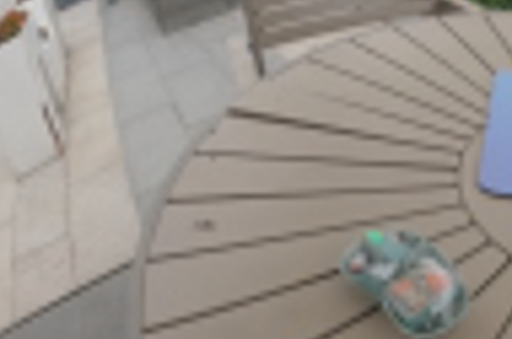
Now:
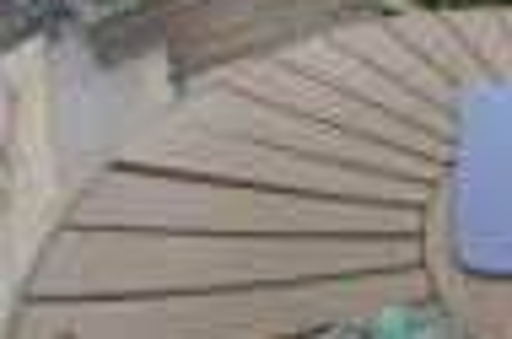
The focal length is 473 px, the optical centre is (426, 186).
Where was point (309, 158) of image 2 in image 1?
[384, 117]
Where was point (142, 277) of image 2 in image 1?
[266, 185]
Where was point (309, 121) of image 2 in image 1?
[384, 91]
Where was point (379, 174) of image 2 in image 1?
[433, 131]
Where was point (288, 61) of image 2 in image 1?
[366, 46]
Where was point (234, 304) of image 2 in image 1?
[334, 202]
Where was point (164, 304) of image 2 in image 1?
[283, 201]
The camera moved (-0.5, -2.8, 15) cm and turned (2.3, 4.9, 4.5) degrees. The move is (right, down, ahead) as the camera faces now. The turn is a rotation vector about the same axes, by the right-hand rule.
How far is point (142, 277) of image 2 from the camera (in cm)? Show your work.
In image 1: (266, 185)
Lens distortion: too large to triangulate
Depth ≈ 24.8 cm
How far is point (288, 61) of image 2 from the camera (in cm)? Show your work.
In image 1: (366, 46)
Lens distortion: too large to triangulate
Depth ≈ 47.0 cm
